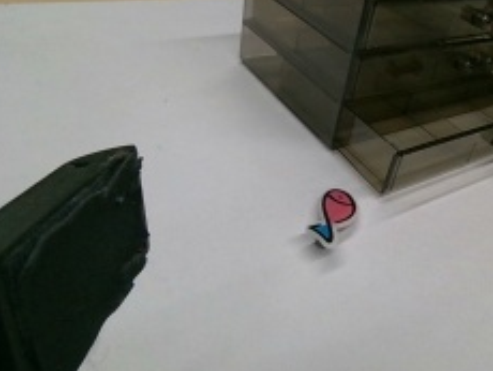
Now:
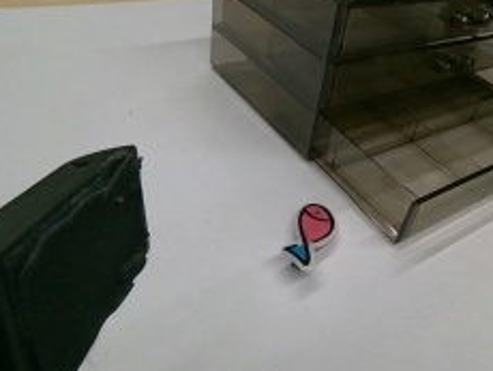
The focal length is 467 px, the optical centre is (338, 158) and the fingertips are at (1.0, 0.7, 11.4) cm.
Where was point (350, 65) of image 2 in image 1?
[374, 59]
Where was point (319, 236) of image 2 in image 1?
[342, 218]
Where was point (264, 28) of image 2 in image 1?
[294, 24]
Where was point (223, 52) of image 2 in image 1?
[253, 47]
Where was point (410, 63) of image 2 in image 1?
[431, 59]
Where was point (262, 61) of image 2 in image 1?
[290, 55]
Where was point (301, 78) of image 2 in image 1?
[327, 71]
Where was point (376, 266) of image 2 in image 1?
[394, 246]
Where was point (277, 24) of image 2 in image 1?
[307, 20]
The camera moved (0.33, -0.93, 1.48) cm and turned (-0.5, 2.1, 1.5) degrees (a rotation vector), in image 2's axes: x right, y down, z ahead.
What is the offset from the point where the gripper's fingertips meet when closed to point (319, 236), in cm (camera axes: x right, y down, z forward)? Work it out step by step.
Match in image 1: (342, 218)
Lens distortion: small
Corrected for the turn = (342, 218) rotated by (0.5, -2.1, -1.5) degrees = (326, 214)
Shift in y = 214 - 236 = -22 px
Pixels from centre = 214 - 158 = 56 px
Depth = (focal length × move down - pixels from centre × move ahead) / shift = (467 × (-0.93) - 56 × 1.48) / (-22) = (-434.31 - 82.88) / (-22) = -517.19 / (-22) = 23.5 cm
Right of the camera = (x - centre x) × depth / focal length = (319 - 338) × 23.5 / 467 = -1.0 cm
Down from the camera = (y - centre y) × depth / focal length = (236 - 158) × 23.5 / 467 = 3.9 cm
Offset = (right, down, depth) - fingertips = (-1.0, 3.9, 23.5) - (1.0, 0.7, 11.4) = (-2.0, 3.2, 12.1) cm
Between the fingers? no
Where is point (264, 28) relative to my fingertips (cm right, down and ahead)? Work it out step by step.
Match in image 1: (294, 24)
Lens distortion: small
Corrected for the turn = (294, 24) rotated by (0.5, -2.1, -1.5) degrees = (273, 20)
Shift in x = 273 - 264 = 9 px, too small to triangulate
Depth ≈ 29.5 cm
Right of the camera = (x - centre x) × depth / focal length = (264 - 338) × 29.5 / 467 = -4.7 cm
Down from the camera = (y - centre y) × depth / focal length = (28 - 158) × 29.5 / 467 = -8.2 cm
Offset = (right, down, depth) - fingertips = (-4.7, -8.2, 29.5) - (1.0, 0.7, 11.4) = (-5.7, -8.9, 18.1) cm
Between the fingers? no
